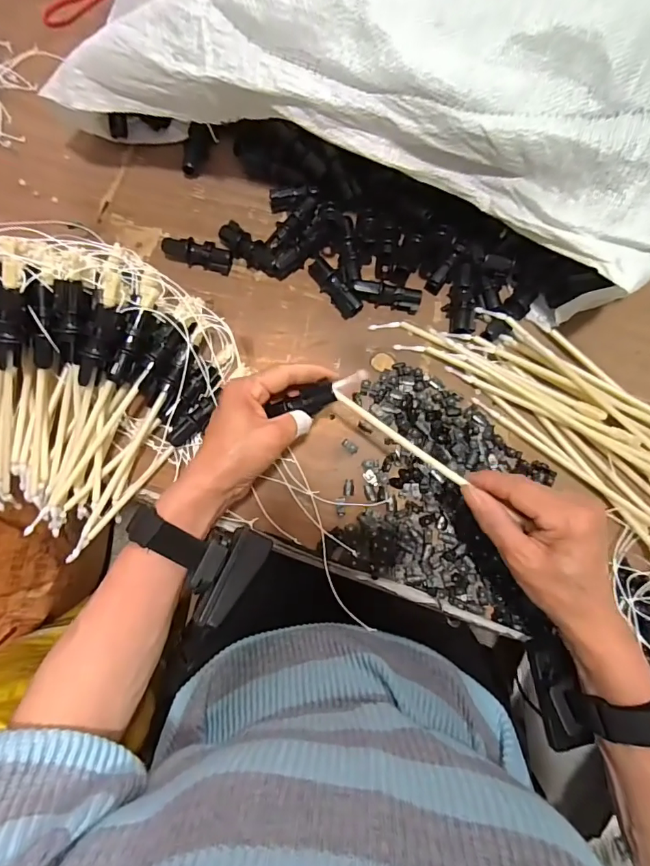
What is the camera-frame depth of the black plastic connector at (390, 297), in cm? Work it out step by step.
Edges: (351, 287), (420, 303)
True size parallel to the image plane ~ 6.8 cm
Size in the image = sqrt((420 - 351)**2 + (303 - 287)**2) = 71 px
Focal length ~ 460 px
Depth = focal length * true size / size in the image = 460 * 6.8 / 71 = 44.1 cm
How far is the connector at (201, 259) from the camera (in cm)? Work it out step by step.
Edges: (161, 243), (233, 262)
True size parallel to the image plane ~ 7.2 cm
Size in the image = sqrt((233 - 161)**2 + (262 - 243)**2) = 74 px
Depth = focal length * true size / size in the image = 460 * 7.2 / 74 = 44.8 cm
